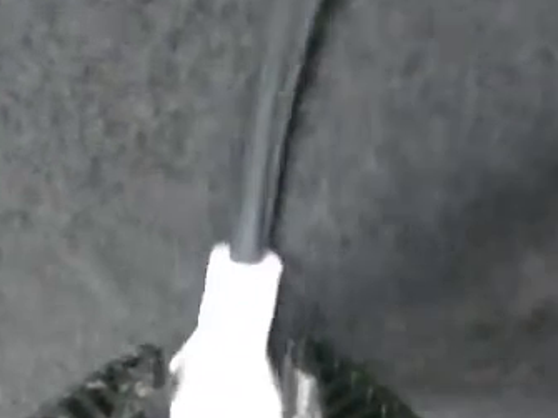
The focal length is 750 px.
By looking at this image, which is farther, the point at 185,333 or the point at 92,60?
the point at 185,333

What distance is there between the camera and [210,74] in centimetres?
9.2

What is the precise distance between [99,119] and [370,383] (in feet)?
0.18

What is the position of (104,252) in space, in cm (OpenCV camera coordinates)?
(-2.7, 0.7, 11.4)

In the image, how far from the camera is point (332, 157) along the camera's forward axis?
0.10 metres

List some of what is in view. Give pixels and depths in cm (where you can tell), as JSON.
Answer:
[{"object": "white two-prong plug", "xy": [229, 390], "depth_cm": 11.4}, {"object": "black cord", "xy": [290, 79]}]

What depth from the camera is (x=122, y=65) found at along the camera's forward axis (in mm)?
93

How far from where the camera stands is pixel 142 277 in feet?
0.38

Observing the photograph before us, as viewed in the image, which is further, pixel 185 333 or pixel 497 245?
pixel 185 333

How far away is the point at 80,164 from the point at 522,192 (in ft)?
0.19

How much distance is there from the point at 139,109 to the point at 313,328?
4.4 centimetres

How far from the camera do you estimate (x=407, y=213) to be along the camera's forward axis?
10.0 centimetres

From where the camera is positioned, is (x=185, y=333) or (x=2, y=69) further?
(x=185, y=333)

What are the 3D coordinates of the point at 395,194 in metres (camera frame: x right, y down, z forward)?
(0.015, -0.002, 0.099)

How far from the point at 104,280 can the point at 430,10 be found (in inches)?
2.54

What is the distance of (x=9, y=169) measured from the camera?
107 millimetres

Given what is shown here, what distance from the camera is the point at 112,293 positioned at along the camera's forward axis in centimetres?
12.0

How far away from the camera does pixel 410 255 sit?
104mm
